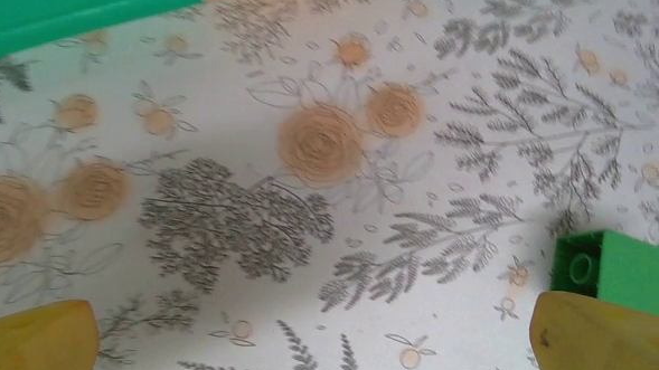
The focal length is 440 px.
**Question:** would moving the gripper left put more distance between it and the green lego near 605,265? Answer yes or no.
**Answer:** yes

**Question:** Advancing 4.9 inches: do the gripper fingertips pass the green lego near 605,265? Answer yes or no.
**Answer:** yes

